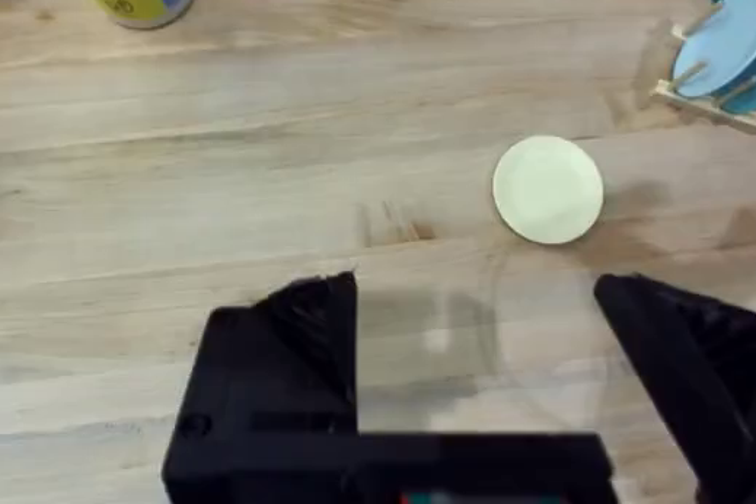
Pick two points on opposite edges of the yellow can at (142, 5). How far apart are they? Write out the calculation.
Real span ~ 8.9 cm
Edge pixels: (99, 5), (191, 5)
Span in the image = 191 - 99 = 92 px
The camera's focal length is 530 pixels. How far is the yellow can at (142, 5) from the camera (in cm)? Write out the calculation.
Depth = focal length * real span / span in the image = 530 * 8.9 / 92 = 51.3 cm
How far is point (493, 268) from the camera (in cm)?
54.1
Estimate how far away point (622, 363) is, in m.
0.532
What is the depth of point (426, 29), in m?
0.579
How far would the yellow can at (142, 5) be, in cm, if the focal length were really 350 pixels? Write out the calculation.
Depth = focal length * real span / span in the image = 350 * 8.9 / 92 = 33.9 cm
